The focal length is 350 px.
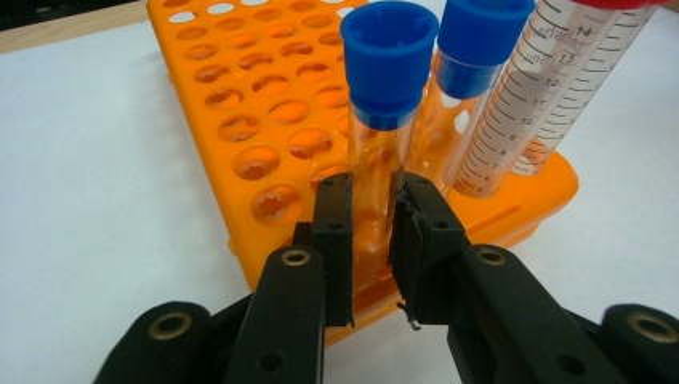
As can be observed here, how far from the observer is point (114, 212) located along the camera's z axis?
18.0cm

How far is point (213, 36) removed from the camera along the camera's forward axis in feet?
0.638

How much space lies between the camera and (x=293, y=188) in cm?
12.8

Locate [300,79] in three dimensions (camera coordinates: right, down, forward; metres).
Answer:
(-0.019, -0.055, 0.169)

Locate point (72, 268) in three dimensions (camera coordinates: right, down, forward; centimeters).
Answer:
(-12.5, 3.5, 16.1)

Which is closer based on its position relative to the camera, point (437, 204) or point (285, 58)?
point (437, 204)

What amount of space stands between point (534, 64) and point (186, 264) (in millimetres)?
156

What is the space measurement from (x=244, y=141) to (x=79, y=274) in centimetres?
10.2

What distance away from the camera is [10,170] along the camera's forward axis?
0.652ft

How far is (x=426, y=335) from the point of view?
141 millimetres

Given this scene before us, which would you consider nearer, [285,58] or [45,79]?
[285,58]

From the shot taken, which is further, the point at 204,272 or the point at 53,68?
the point at 53,68

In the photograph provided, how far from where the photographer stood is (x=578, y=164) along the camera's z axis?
0.644 feet

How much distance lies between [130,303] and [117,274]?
0.057ft

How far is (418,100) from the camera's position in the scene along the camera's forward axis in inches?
2.25

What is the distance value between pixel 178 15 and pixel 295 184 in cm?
16.3

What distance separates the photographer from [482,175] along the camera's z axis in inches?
4.48

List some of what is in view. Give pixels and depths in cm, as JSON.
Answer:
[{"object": "graduated tube", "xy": [546, 88], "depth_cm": 8.4}, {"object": "orange rack", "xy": [242, 104], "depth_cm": 15.7}, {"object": "blue-capped tube", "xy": [385, 120], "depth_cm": 5.9}]
